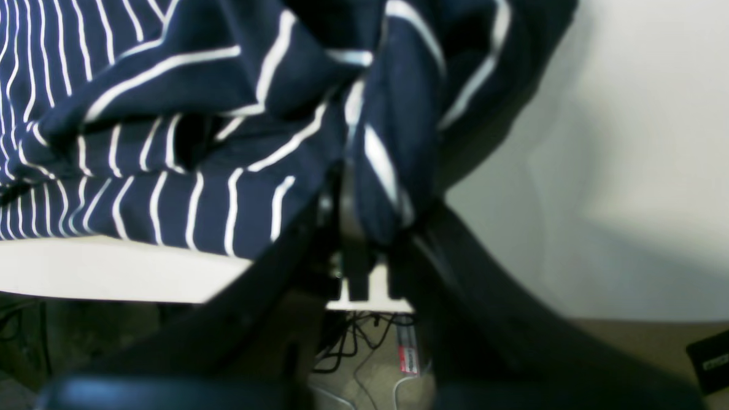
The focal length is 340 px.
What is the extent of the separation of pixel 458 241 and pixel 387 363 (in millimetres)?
1045

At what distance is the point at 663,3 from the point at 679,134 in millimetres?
37

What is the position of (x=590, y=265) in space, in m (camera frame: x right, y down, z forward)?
(0.075, 0.020, 0.109)

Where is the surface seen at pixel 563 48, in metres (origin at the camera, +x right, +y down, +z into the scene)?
(0.061, -0.048, 0.101)

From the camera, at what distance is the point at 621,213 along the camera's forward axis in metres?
0.103

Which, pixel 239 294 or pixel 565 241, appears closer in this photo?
pixel 239 294

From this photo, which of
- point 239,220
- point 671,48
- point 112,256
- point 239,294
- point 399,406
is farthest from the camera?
point 399,406

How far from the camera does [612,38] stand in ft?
0.318

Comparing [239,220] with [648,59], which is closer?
[648,59]

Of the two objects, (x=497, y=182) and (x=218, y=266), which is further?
(x=218, y=266)

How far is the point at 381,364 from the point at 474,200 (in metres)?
1.022

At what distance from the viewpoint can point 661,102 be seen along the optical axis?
95 mm

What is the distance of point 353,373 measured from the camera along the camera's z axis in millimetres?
1072

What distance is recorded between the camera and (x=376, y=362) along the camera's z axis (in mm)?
1024

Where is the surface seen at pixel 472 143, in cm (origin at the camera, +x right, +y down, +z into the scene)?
(3.7, -2.1, 11.4)

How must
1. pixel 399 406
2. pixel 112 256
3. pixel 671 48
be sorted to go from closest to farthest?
pixel 671 48 < pixel 112 256 < pixel 399 406

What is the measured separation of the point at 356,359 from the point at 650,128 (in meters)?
1.092

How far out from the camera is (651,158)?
98mm

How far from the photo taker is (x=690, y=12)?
89mm

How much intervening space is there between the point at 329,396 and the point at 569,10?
1252 mm

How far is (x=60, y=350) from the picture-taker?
182.6 cm

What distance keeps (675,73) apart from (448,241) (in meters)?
0.085

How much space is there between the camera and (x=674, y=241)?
9.9cm
